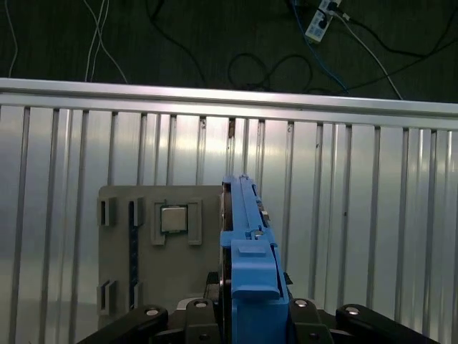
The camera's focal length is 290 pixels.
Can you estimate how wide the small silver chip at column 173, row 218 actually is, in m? 0.033 m
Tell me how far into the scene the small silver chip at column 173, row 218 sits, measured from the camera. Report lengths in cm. 36.5 cm
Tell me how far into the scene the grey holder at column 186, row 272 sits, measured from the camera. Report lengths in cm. 37.2 cm
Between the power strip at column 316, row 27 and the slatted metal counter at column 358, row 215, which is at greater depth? The power strip
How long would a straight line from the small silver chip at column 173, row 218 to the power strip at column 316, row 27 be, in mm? 1201 mm
